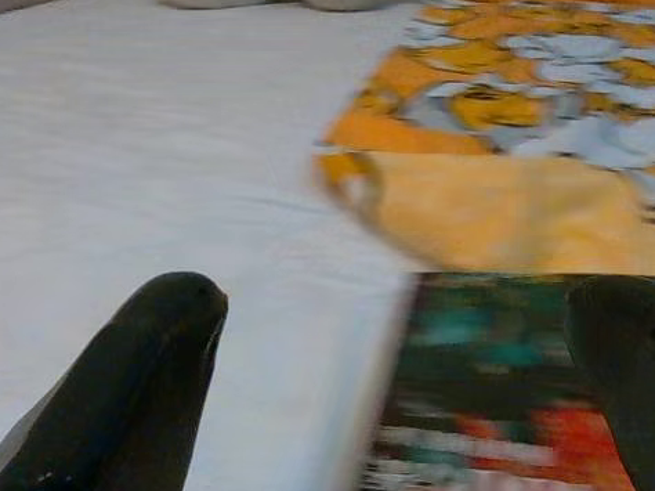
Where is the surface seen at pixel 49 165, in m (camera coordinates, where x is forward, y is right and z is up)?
(0.503, -0.242, 0.070)

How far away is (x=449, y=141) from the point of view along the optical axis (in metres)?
0.491

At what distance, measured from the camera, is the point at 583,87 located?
24.01 inches

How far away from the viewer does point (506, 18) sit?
88.5 cm

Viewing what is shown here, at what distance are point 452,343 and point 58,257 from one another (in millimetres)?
266

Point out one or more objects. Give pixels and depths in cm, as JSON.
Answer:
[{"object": "book", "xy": [506, 476], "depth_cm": 20.6}]

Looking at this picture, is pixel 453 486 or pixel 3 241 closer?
pixel 453 486

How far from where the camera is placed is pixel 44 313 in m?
0.334

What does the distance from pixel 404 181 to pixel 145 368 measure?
1.101 feet

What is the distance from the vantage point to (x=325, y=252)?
37.0 cm

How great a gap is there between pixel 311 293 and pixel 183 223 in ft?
0.430

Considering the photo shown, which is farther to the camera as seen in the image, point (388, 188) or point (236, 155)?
point (236, 155)

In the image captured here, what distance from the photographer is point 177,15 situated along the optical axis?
983 mm

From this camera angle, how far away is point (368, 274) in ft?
1.133

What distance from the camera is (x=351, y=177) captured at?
1.384 ft

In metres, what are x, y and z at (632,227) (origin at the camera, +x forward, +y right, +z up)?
(0.322, 0.179, 0.010)
